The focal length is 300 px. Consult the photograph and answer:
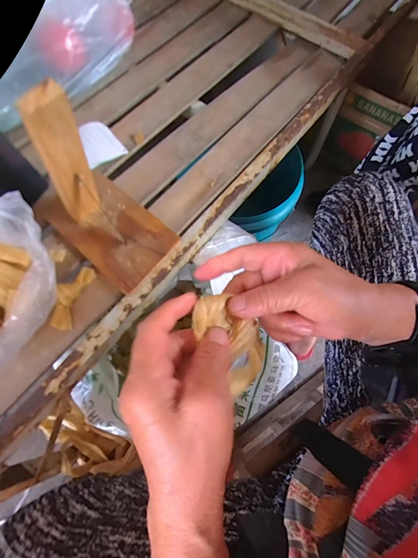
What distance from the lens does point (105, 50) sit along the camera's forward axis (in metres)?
0.506

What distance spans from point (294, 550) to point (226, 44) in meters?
0.773

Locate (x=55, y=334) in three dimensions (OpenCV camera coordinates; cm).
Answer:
(-18.2, 6.6, 36.2)

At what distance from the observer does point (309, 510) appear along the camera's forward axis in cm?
29.7

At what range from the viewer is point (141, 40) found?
58.2 cm

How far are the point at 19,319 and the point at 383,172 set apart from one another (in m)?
0.731

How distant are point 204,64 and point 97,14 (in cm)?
18.8

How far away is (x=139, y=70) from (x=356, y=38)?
427mm

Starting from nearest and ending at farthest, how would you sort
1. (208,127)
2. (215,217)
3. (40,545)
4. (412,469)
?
(412,469) < (40,545) < (215,217) < (208,127)

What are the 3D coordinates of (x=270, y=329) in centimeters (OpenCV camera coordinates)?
(4.9, 4.0, 24.1)

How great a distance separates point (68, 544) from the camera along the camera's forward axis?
266 millimetres

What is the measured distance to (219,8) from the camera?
63.9 cm

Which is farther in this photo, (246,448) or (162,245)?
(246,448)

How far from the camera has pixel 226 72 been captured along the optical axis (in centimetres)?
55.6

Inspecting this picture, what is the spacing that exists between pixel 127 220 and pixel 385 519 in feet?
1.290

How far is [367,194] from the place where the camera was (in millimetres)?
377

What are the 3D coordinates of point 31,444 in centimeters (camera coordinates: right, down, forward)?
(-37.9, 35.3, 65.2)

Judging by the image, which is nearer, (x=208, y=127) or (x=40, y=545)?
(x=40, y=545)

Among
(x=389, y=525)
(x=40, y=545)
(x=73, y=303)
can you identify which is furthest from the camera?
(x=73, y=303)

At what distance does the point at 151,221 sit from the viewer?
410mm

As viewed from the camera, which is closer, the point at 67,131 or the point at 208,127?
the point at 67,131

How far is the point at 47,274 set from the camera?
13.58 inches

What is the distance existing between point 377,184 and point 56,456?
674 millimetres
